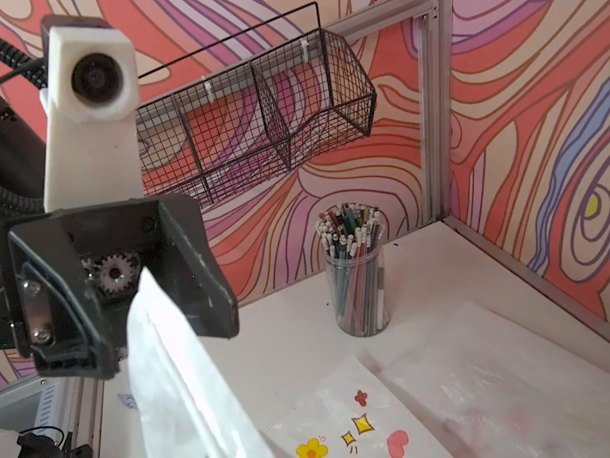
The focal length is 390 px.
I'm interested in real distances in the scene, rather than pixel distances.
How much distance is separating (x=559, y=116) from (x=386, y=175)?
0.278 metres

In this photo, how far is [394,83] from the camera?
718mm

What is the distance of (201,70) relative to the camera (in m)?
0.578

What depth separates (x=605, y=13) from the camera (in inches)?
19.36

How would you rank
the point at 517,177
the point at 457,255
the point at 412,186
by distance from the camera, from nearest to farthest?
the point at 517,177
the point at 457,255
the point at 412,186

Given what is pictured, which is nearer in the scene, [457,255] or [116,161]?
[116,161]

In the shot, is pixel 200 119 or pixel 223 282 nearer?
pixel 223 282

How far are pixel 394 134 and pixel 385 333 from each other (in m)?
0.340

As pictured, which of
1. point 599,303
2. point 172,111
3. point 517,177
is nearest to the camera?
point 172,111

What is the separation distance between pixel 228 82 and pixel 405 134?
354mm

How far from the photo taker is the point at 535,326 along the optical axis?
60.6 cm

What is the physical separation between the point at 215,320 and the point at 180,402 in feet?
0.250

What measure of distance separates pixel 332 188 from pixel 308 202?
0.052 meters

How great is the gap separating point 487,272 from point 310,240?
0.302m

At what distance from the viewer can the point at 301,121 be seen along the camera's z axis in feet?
2.202

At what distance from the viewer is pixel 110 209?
0.176 m

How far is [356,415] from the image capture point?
51.2 cm

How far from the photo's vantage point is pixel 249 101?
0.618 m

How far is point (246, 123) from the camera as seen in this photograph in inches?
24.93

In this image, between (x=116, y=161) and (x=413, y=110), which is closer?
(x=116, y=161)

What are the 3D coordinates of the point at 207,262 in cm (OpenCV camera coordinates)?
(-4.5, 1.4, 17.0)

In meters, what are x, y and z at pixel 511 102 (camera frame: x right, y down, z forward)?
(0.287, -0.169, 0.635)

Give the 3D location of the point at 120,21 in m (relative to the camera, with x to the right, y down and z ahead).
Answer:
(-0.260, -0.272, 0.508)
